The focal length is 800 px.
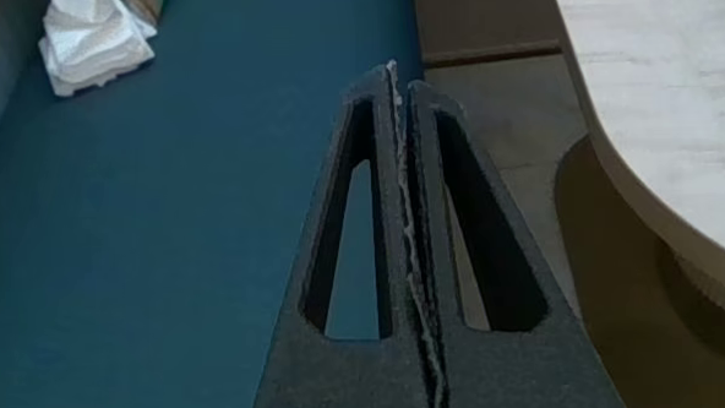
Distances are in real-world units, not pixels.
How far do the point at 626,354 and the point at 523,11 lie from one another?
76.5cm

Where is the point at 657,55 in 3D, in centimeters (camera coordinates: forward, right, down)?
(42.2, 15.4, -7.8)

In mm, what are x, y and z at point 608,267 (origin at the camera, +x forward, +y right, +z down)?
(1215, 362, 92)

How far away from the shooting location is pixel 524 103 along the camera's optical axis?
1558 mm

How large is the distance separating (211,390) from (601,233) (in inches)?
31.02

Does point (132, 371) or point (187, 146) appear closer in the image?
point (132, 371)

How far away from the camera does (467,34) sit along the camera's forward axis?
1641 millimetres

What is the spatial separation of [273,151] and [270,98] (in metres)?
0.090

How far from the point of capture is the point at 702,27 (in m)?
0.435

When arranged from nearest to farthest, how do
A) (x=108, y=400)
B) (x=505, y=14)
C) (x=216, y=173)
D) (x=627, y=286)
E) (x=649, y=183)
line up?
(x=649, y=183), (x=108, y=400), (x=216, y=173), (x=627, y=286), (x=505, y=14)

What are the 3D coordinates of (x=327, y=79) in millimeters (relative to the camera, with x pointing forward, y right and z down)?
(920, -41, -146)

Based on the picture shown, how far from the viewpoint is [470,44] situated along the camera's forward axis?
1656 millimetres

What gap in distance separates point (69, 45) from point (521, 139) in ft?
2.788

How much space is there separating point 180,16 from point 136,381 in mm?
563

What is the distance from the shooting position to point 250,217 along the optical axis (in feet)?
2.563

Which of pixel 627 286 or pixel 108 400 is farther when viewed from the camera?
pixel 627 286

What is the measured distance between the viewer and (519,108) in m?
1.547

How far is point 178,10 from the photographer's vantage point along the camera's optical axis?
3.504ft

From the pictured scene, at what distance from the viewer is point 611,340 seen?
1.133m

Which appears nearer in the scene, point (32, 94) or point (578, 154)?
point (32, 94)

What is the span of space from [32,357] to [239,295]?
7.36 inches

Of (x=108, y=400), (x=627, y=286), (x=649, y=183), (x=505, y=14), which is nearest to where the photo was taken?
(x=649, y=183)

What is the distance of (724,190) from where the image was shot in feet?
1.153
